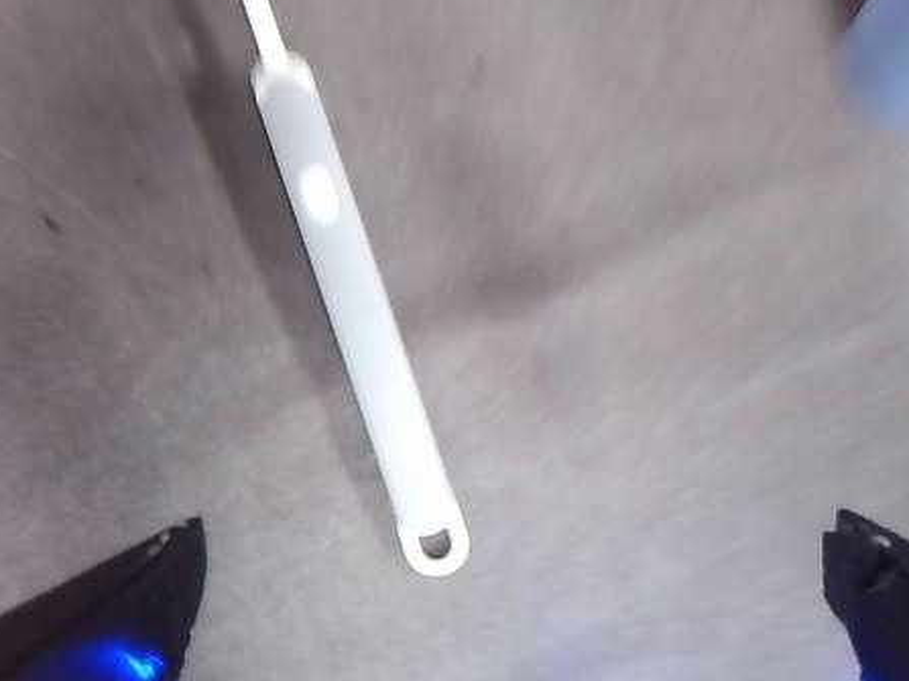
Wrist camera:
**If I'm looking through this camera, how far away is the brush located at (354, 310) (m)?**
Roughly 0.285 m from the viewpoint.

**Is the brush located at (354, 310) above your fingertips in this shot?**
Yes.

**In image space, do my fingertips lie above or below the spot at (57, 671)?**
The fingertips appear above the spot at (57, 671) in the camera image.

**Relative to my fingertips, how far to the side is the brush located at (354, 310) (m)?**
Roughly 0.051 m left.

